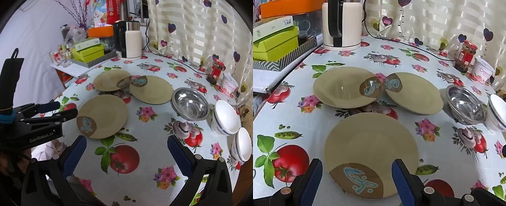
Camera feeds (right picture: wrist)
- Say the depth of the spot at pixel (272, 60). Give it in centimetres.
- 35.1cm
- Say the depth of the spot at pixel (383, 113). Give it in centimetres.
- 29.0cm
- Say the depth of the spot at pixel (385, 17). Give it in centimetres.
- 60.6cm
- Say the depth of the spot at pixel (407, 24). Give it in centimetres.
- 57.7cm
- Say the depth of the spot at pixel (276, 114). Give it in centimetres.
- 24.2cm
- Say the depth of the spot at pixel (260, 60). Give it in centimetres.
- 34.5cm
